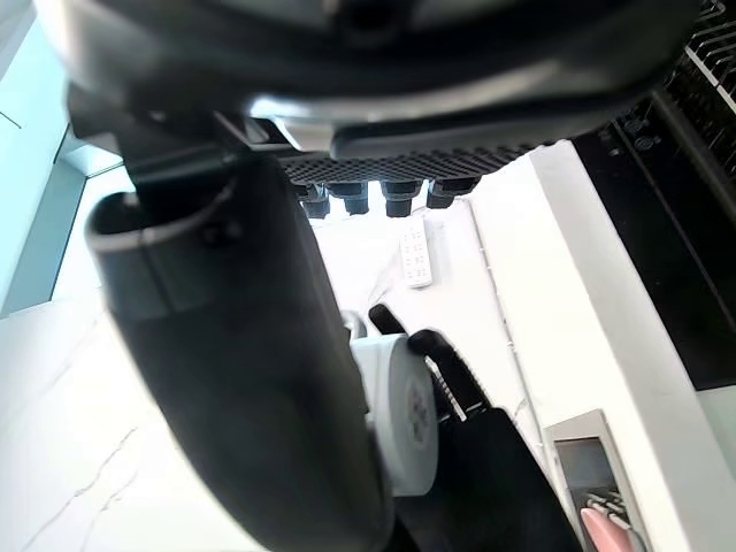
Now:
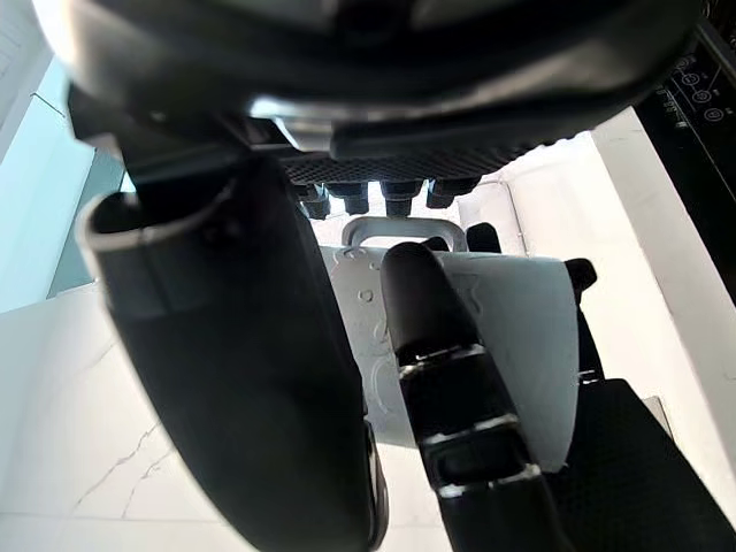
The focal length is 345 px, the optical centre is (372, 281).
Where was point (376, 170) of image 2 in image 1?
on the gripper
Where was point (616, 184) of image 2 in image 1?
[554, 208]
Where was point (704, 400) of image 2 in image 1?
[636, 414]
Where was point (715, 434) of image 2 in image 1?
[648, 447]
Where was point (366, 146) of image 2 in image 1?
on the gripper
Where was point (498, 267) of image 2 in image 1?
moved
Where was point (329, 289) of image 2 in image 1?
on the gripper
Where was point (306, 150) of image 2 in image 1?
on the gripper
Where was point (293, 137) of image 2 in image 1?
on the gripper
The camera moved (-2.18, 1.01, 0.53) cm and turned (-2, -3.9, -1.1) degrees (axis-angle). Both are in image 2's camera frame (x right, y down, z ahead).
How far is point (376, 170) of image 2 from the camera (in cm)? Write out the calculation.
Same point in image 1: it moves with the camera, so can't triangulate
Depth by eye ≈ 8.0 cm
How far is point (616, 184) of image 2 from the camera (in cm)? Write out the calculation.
Same point in image 1: (554, 208)
Lens distortion: small
Without the rotation = (554, 208) rotated by (2, 3.9, 1.1) degrees = (588, 196)
Parallax in x = 588 - 616 = -28 px
Pixels from centre = 588 - 372 = 216 px
Depth = (focal length · move right - pixels from centre · move ahead) / parallax = (345 · (-2.18) - 216 · 0.53) / (-28) = (-752.1 - 114.48) / (-28) = -866.58 / (-28) = 30.9 cm
